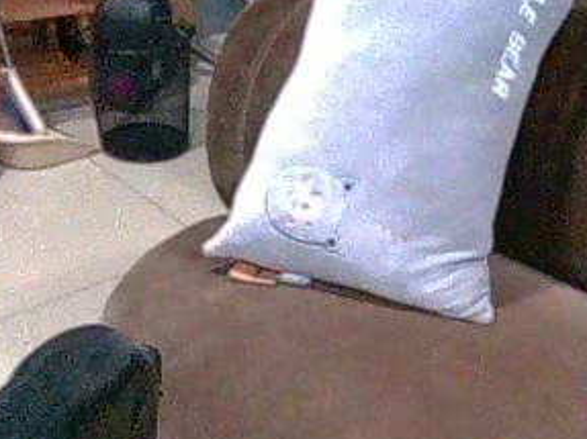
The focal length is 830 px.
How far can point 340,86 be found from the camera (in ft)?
2.50

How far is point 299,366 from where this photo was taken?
69.4 centimetres

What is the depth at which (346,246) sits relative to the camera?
74.9 cm

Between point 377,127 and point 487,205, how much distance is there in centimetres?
12.8

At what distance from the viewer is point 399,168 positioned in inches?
29.41

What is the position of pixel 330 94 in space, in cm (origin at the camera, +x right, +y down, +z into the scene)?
(3.5, -11.1, 76.5)

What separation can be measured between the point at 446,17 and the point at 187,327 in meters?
0.36

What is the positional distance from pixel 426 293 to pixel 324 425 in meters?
0.18

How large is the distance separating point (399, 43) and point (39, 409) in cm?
70.6

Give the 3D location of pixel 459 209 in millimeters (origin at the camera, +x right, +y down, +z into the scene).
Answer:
(153, -9, 755)

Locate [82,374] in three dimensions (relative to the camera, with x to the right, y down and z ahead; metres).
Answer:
(-0.020, 0.015, 0.082)

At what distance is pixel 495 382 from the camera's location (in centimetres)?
69.0

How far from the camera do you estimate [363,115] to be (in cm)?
75.3

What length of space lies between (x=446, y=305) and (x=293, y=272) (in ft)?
0.49

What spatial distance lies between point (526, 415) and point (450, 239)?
17.9cm

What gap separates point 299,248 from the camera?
76.6cm

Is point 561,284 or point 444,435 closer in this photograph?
point 444,435

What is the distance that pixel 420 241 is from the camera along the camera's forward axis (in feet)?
2.46

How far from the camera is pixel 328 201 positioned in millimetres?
752
